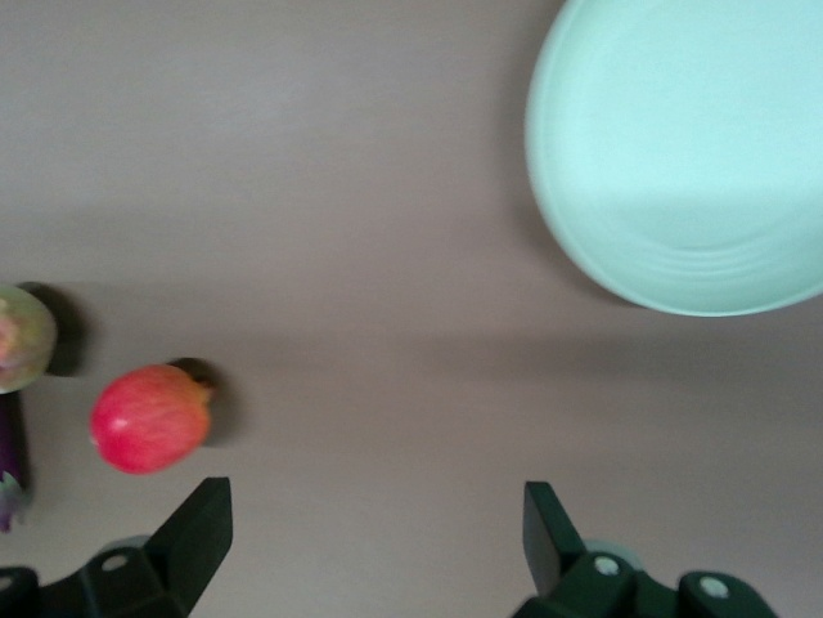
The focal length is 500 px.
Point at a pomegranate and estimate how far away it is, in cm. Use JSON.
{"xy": [151, 419], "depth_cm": 33.7}
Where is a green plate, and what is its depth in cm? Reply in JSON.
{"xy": [680, 155], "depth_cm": 29.9}
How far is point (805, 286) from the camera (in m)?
0.30
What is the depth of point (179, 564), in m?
0.12
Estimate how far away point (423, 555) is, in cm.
41.7
